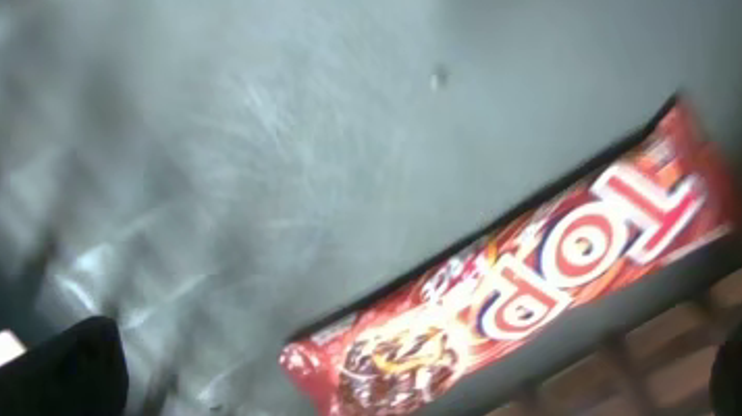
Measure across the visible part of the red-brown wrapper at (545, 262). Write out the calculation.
Physical size ≈ 17.6 cm
Edge pixels: (316, 407), (717, 155)
Size in pixels = √((717 - 316)² + (407 - 155)²) = 474 px
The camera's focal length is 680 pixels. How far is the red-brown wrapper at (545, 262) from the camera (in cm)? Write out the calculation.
Distance from the camera = focal length · physical size / size in pixels = 680 · 17.6 / 474 = 25.2 cm
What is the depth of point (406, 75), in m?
0.24
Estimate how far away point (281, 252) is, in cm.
25.5
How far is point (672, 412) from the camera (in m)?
0.21
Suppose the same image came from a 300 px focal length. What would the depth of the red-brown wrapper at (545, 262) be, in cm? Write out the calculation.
Distance from the camera = focal length · physical size / size in pixels = 300 · 17.6 / 474 = 11.1 cm
